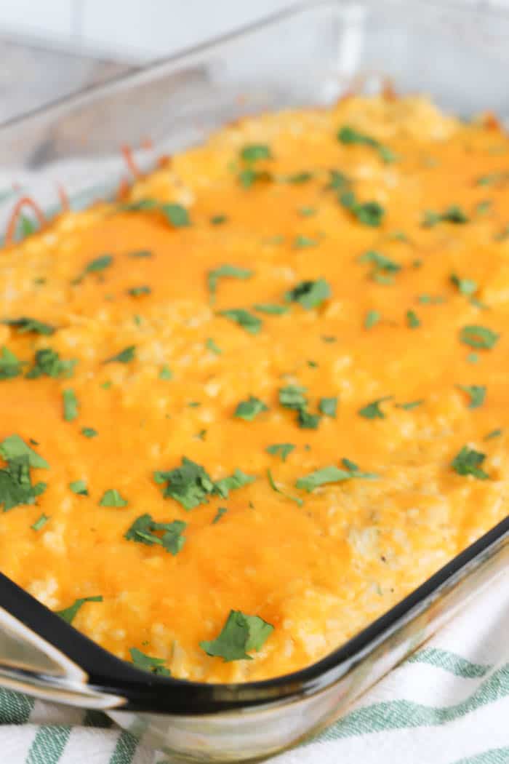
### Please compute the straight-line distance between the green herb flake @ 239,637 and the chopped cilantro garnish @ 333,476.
Approximately 9 centimeters.

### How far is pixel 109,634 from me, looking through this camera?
Approximately 50 centimeters.

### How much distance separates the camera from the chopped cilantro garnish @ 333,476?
Approximately 56 centimeters.

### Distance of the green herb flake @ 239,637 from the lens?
Approximately 49 centimeters.

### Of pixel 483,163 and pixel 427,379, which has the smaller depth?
Pixel 427,379.

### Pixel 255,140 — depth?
Approximately 83 centimeters.

